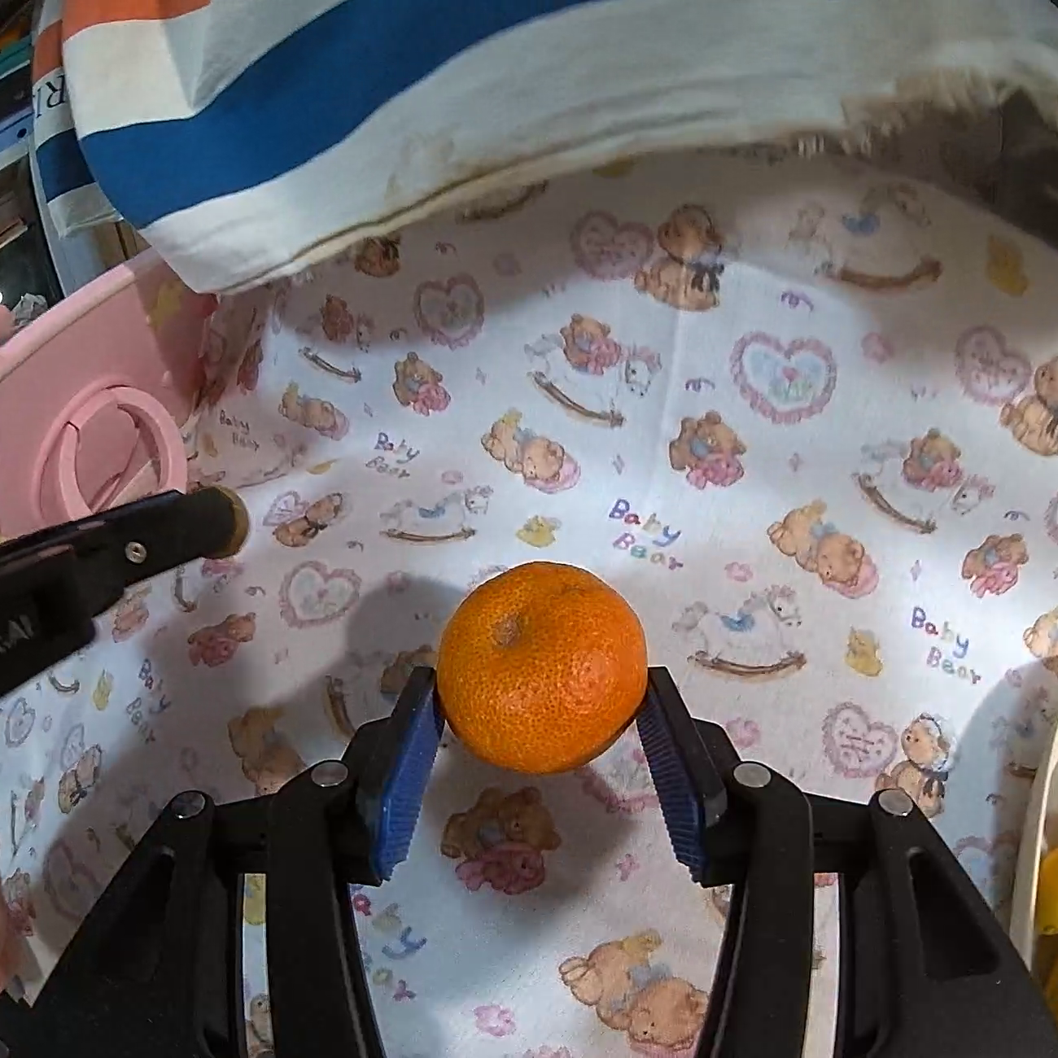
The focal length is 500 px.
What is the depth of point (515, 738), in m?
0.096
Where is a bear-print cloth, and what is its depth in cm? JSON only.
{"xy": [750, 387], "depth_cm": 15.2}
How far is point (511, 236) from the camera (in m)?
0.154
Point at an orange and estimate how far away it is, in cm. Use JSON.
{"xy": [542, 666], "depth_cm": 9.7}
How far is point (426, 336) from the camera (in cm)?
19.7
